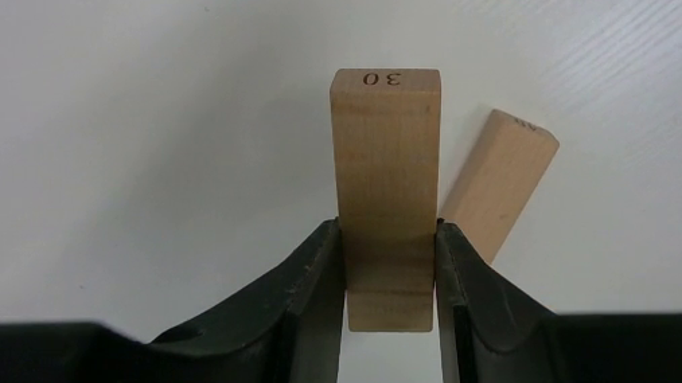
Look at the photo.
What's the grasp width for the block at (386,110)? Answer: Somewhere near 2.4 centimeters.
I'd like the distance from the camera to the block at (386,110). Answer: Roughly 11.8 centimeters.
